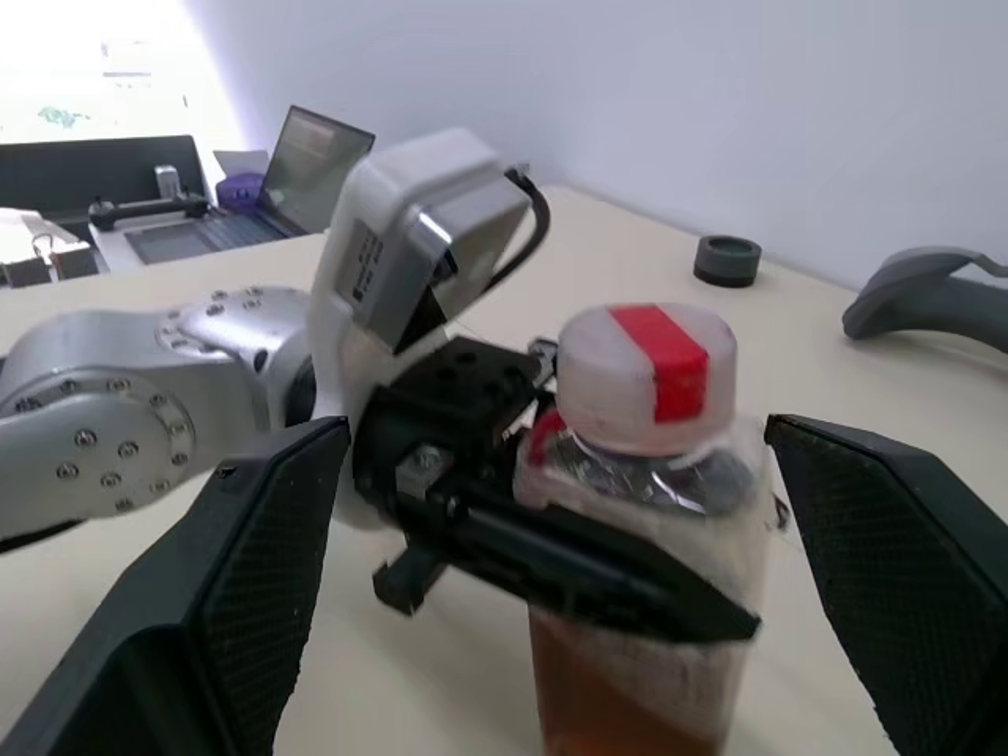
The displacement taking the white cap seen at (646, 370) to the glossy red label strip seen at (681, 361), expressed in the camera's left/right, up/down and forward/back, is 0.6 cm to the right, 0.2 cm up and 0.0 cm forward.
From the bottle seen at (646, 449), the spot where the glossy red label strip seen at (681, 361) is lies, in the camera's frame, 0.4 cm to the right, 1.7 cm up and 0.9 cm back.
